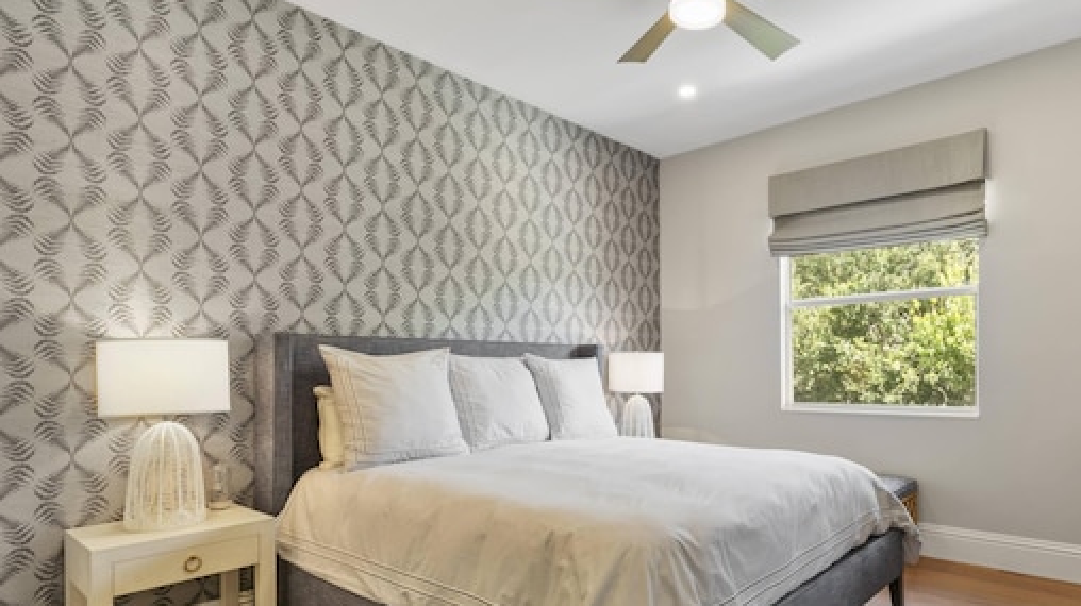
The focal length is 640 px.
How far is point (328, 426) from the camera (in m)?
2.666
